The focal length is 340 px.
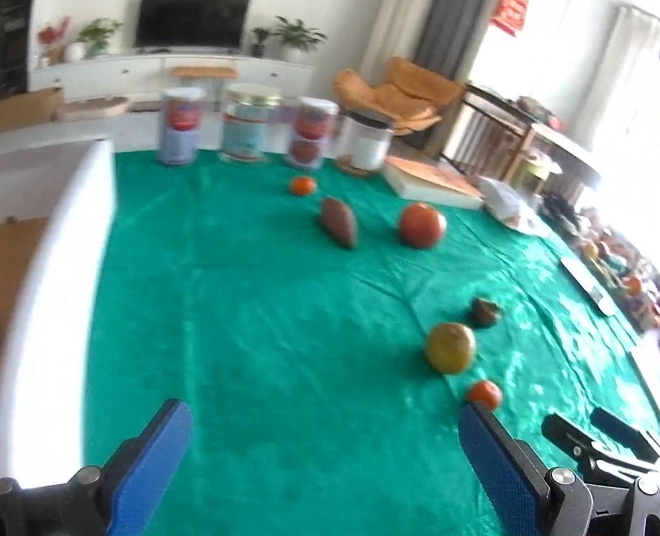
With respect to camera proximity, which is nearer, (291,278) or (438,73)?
(291,278)

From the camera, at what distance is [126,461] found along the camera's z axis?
0.214 ft

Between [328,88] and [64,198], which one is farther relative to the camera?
[328,88]

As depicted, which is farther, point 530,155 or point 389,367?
point 530,155

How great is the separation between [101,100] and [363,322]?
107.52 inches

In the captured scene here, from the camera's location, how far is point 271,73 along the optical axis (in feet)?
7.89

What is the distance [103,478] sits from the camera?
57mm

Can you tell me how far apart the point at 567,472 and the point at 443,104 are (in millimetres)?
2549

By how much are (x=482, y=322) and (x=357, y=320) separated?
0.16 meters

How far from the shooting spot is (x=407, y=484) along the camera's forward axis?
0.721ft

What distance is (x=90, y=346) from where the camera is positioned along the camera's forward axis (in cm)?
23.2

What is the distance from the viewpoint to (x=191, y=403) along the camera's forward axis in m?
0.23

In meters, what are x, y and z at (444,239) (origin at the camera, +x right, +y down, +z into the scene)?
(0.182, -0.048, 0.524)

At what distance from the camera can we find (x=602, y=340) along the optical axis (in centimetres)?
46.3

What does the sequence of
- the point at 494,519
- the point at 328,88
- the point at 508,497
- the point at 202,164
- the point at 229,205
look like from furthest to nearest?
the point at 328,88, the point at 202,164, the point at 229,205, the point at 494,519, the point at 508,497

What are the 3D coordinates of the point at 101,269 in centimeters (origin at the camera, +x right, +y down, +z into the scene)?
(-23.2, -0.4, 29.4)

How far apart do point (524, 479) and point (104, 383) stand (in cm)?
27.1

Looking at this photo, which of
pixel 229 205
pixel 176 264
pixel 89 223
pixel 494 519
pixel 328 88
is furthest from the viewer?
pixel 328 88

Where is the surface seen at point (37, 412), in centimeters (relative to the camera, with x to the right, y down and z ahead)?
(-15.5, 7.0, 11.9)

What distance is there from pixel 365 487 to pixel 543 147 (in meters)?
3.43

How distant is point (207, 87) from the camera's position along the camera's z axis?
7.371 feet

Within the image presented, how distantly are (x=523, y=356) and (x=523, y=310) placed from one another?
0.10 m

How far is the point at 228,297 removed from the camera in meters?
0.32
